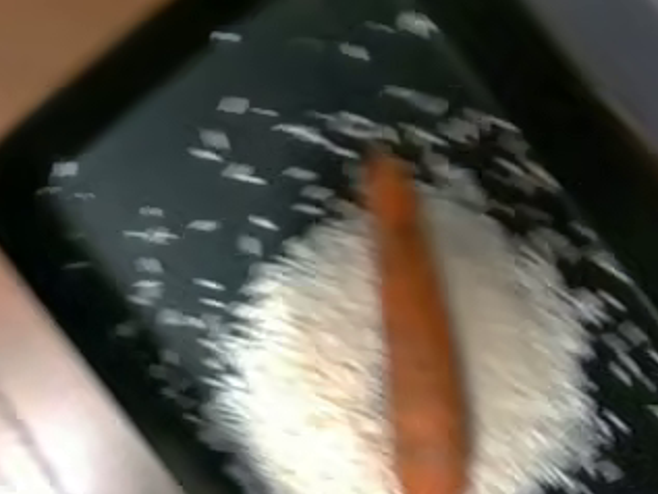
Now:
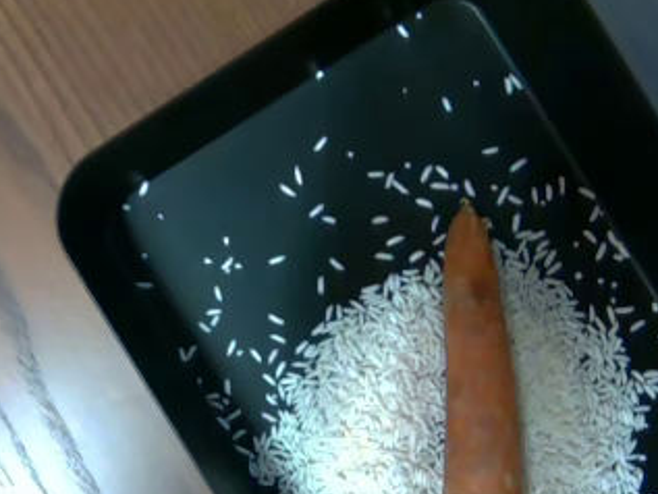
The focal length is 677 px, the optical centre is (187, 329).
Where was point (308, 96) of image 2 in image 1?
[215, 58]
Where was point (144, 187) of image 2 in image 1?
[66, 168]
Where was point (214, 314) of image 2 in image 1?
[145, 285]
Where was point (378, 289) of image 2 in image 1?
[307, 243]
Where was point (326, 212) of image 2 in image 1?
[253, 173]
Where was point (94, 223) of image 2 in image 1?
[18, 208]
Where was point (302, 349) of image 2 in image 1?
[238, 311]
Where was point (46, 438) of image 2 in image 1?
[1, 429]
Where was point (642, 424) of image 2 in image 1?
[587, 350]
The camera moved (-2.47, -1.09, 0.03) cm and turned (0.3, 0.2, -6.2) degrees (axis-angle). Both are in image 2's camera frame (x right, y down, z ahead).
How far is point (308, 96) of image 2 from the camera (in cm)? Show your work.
Same point in image 1: (215, 58)
Lens distortion: small
With the camera's turn undone = (215, 58) rotated by (-0.3, -0.2, 6.2) degrees = (241, 67)
Disparity in x = 241 - 308 = -67 px
Pixels from centre = 241 - 187 = 54 px
Depth = (focal length · move right - pixels from centre · move ahead) / disparity = (677 · (-2.47) - 54 · 0.03) / (-67) = (-1672.19 - 1.62) / (-67) = -1673.81 / (-67) = 25.0 cm
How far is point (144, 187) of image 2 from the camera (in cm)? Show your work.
Same point in image 1: (66, 168)
Lens distortion: small
With the camera's turn undone = (66, 168) rotated by (-0.3, -0.2, 6.2) degrees = (82, 159)
Disparity in x = 82 - 144 = -62 px
Pixels from centre = 82 - 187 = -105 px
Depth = (focal length · move right - pixels from centre · move ahead) / disparity = (677 · (-2.47) - (-105) · 0.03) / (-62) = (-1672.19 - (-3.15)) / (-62) = -1669.04 / (-62) = 26.9 cm
